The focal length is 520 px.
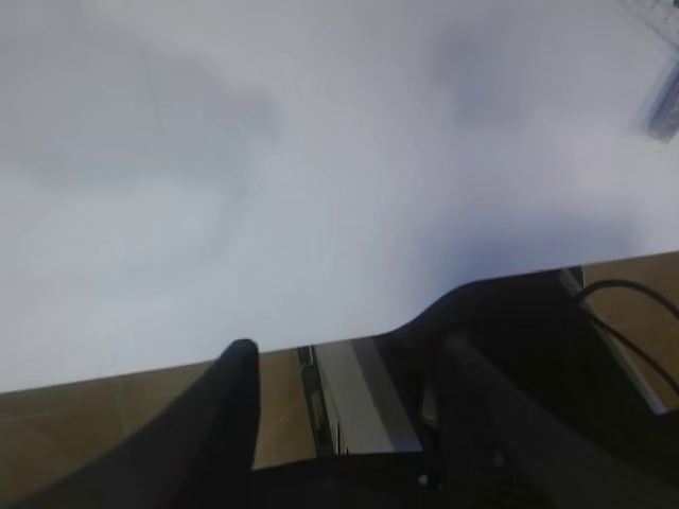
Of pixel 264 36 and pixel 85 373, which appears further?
pixel 85 373

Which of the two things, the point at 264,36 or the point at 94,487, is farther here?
the point at 264,36

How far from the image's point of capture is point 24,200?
0.271m

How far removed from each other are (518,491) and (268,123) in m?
0.233

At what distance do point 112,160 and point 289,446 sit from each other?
1.063 meters

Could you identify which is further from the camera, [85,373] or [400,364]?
[400,364]

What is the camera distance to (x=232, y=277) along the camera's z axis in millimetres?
290

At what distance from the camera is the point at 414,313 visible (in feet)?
1.005

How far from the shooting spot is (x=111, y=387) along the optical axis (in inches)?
44.69

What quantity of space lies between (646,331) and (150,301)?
1.431 m

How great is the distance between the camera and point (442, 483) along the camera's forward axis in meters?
0.393

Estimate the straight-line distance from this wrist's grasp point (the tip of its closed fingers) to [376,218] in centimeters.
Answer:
17.8

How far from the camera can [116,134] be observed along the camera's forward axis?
269 mm

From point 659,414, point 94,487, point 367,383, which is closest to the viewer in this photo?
point 94,487

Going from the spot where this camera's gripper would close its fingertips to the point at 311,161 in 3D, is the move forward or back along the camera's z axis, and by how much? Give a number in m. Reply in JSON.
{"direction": "forward", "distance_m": 0.161}

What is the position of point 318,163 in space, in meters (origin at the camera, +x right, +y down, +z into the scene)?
(-0.012, -0.040, 0.282)

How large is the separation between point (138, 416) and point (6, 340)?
38.50 inches

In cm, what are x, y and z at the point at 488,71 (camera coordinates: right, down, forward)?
(8.0, -8.9, 28.2)

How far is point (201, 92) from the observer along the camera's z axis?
270mm

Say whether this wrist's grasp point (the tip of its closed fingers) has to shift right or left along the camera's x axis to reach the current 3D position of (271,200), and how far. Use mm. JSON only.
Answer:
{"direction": "left", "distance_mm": 40}

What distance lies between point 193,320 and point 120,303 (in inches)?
1.57

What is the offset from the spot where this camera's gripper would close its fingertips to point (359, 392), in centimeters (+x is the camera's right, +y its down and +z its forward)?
(2.5, 19.2, 63.0)

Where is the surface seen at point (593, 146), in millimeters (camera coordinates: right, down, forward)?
(143, -51, 297)

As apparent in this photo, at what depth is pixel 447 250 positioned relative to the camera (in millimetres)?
300

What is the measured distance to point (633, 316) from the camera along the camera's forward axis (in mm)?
1361

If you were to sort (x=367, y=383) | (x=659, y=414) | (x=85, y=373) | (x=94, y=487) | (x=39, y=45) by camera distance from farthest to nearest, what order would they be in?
(x=367, y=383) → (x=659, y=414) → (x=85, y=373) → (x=39, y=45) → (x=94, y=487)

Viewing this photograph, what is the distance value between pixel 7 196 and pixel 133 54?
97mm
